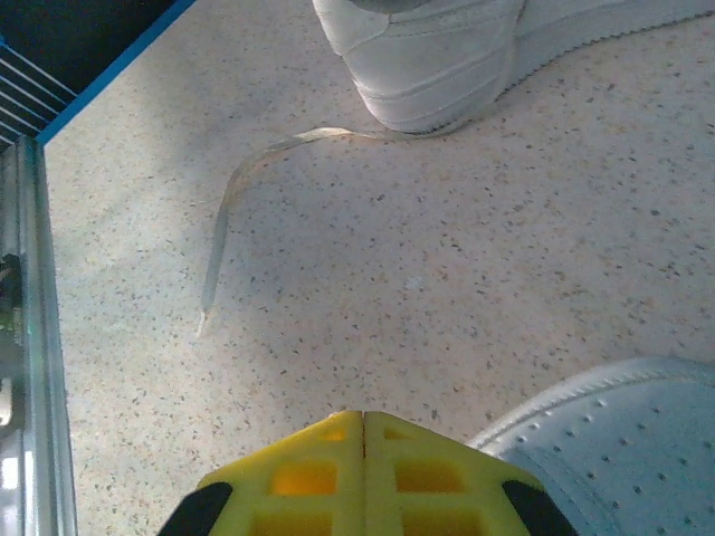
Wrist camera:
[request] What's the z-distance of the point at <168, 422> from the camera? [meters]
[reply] Approximately 0.293 m.
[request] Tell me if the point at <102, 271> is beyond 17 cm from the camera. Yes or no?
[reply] Yes.
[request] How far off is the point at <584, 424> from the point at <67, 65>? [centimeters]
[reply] Approximately 67.5 cm.
